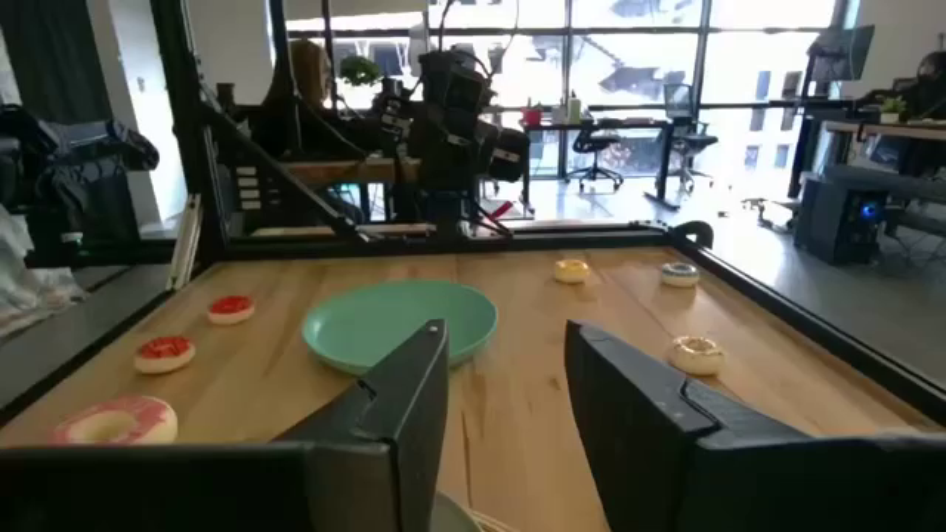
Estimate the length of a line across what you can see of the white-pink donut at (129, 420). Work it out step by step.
Real size ~ 7.4 cm
Edge pixels: (67, 420), (176, 420)
Size in the image = 176 - 67 = 109 px
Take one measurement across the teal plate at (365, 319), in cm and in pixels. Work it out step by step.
Real size ~ 19.5 cm
Edge pixels: (303, 335), (497, 316)
Size in the image = sqrt((497 - 303)**2 + (335 - 316)**2) = 195 px
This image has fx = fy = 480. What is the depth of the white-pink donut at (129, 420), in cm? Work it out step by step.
Distance = focal length * real size / size in the image = 480 * 7.4 / 109 = 32.6 cm
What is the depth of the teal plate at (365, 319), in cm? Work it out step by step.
Distance = focal length * real size / size in the image = 480 * 19.5 / 195 = 48.0 cm
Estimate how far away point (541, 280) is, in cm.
65.7
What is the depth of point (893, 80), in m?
3.579
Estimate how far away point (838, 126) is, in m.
3.334
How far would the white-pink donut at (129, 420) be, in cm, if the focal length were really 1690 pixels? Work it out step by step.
Distance = focal length * real size / size in the image = 1690 * 7.4 / 109 = 114.7 cm
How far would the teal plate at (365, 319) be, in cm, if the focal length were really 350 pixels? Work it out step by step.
Distance = focal length * real size / size in the image = 350 * 19.5 / 195 = 35.0 cm
